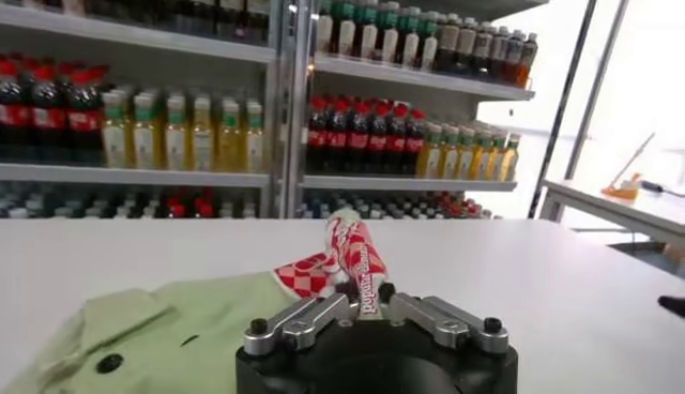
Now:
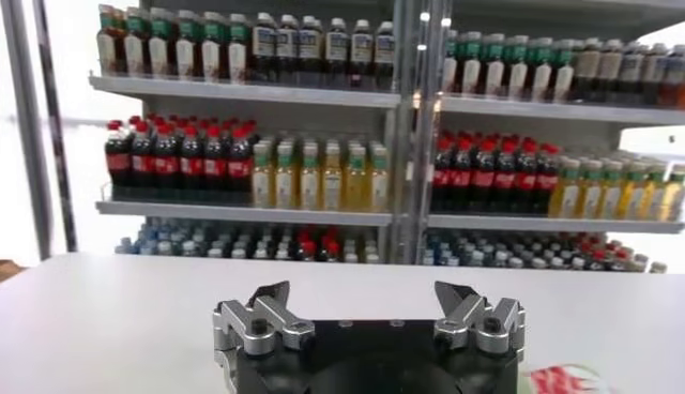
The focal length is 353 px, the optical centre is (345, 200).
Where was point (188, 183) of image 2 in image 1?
[12, 137]
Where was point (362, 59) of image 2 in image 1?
[233, 6]
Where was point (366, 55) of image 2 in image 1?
[237, 2]
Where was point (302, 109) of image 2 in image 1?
[168, 59]
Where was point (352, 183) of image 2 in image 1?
[225, 142]
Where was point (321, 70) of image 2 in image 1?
[186, 12]
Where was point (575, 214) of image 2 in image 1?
[437, 175]
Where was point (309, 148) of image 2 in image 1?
[175, 101]
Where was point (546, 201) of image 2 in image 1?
[413, 163]
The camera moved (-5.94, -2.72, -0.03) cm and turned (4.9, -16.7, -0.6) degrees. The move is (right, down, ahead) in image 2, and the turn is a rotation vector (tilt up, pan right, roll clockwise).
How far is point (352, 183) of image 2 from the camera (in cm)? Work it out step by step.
In image 1: (225, 142)
Lens distortion: small
Without the rotation = (225, 142) rotated by (-4.9, 16.7, 0.6) degrees = (333, 174)
Parallax in x = 333 - 352 = -19 px
Pixels from centre = 333 - 345 = -12 px
Depth = (focal length × move right - pixels from centre × move ahead) / parallax = (353 × (-5.94) - (-12) × (-0.03)) / (-19) = (-2096.82 - 0.36) / (-19) = -2097.18 / (-19) = 110.4 cm
